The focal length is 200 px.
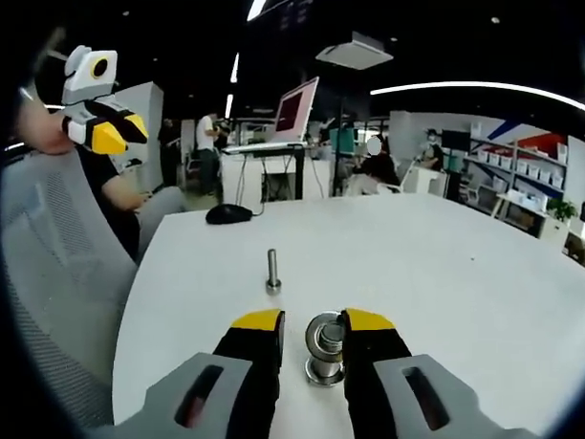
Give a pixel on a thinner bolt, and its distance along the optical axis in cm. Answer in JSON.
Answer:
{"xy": [272, 271], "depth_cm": 22.8}

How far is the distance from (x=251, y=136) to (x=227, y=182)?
11.084ft

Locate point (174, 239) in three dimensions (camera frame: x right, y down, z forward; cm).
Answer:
(-24.1, 4.0, 35.9)

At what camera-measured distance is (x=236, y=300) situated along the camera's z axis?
21.9 cm

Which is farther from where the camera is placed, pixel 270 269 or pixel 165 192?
pixel 165 192

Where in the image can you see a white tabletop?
(482,280)

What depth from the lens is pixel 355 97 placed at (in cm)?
176.7

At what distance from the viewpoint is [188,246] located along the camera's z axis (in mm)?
337

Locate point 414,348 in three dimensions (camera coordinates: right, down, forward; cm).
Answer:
(11.8, 12.8, 14.1)

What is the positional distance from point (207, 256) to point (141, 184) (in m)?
4.171

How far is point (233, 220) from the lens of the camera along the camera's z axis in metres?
0.445

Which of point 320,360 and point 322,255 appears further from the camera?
point 322,255

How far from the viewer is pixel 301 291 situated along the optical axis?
0.239m

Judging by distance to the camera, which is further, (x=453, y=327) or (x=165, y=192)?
(x=165, y=192)

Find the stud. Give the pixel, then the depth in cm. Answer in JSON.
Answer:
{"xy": [327, 352], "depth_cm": 10.9}

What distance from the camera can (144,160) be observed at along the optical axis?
11.082 ft

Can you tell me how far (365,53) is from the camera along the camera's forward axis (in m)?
2.096

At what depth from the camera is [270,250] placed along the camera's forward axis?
22.1cm

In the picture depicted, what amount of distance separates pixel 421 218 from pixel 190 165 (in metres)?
4.460

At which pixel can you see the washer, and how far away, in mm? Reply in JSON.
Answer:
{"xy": [321, 334], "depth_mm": 110}

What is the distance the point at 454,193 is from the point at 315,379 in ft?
12.923
